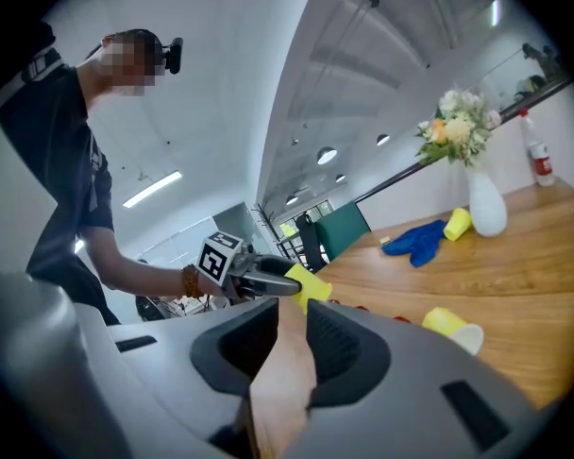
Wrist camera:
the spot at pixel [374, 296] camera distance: 31.8 cm
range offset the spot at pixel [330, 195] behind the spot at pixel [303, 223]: 452.1 cm
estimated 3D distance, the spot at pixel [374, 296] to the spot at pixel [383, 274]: 9.5 cm
